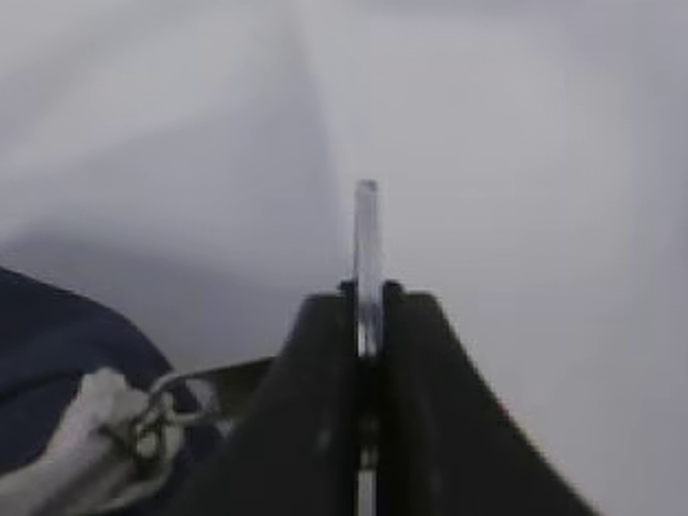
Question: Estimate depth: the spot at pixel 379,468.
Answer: roughly 0.113 m

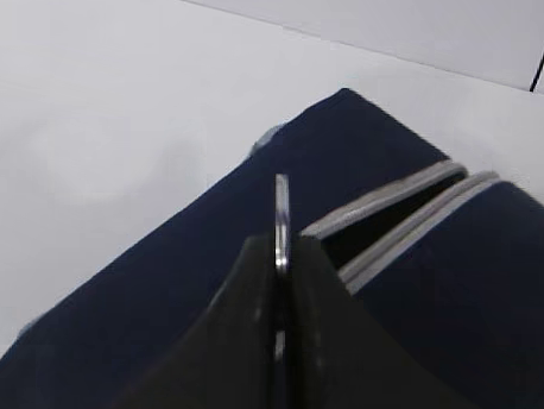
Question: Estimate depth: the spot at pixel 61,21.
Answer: roughly 0.588 m

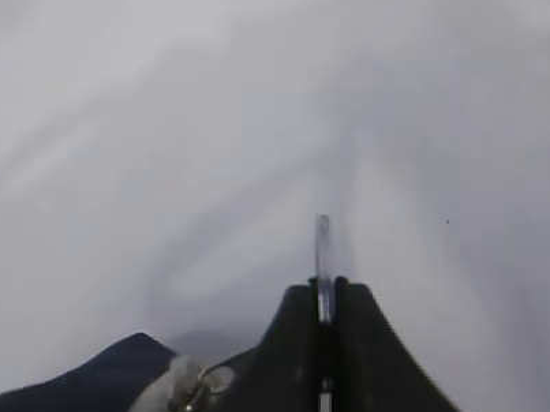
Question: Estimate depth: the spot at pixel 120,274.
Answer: roughly 0.296 m

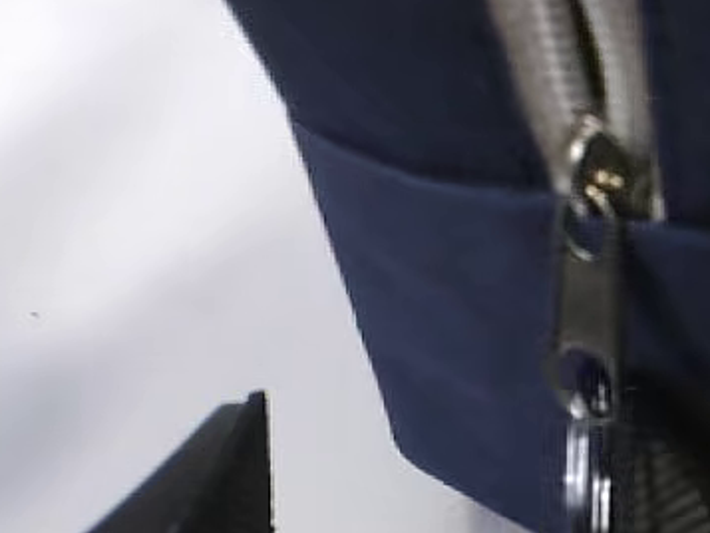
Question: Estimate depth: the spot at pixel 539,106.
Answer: roughly 0.092 m

